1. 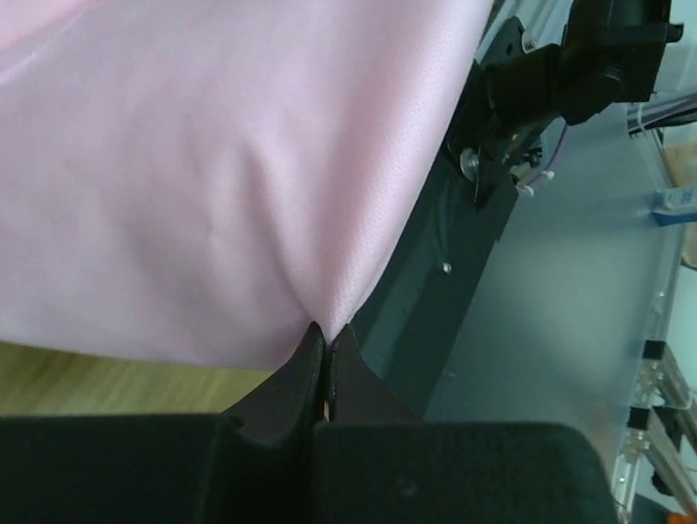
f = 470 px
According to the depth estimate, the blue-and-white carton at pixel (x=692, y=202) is 70.1 cm from the camera.
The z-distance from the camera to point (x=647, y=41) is 31.6 cm.
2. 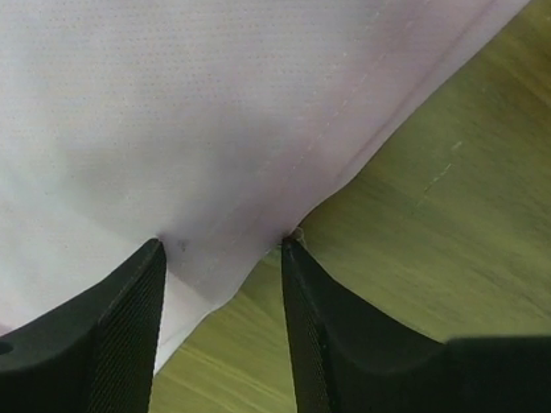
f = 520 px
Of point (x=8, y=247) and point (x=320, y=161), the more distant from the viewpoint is point (x=8, y=247).
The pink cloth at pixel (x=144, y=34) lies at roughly 11.4 cm from the camera.
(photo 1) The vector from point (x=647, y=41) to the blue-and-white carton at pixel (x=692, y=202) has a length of 50.3 cm.
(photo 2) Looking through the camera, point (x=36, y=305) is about 17.4 cm away.
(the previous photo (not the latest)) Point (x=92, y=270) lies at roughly 19.5 cm from the camera.
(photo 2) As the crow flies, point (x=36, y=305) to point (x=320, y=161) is 11.2 cm.
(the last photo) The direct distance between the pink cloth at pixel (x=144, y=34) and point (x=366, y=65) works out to 5.0 cm.
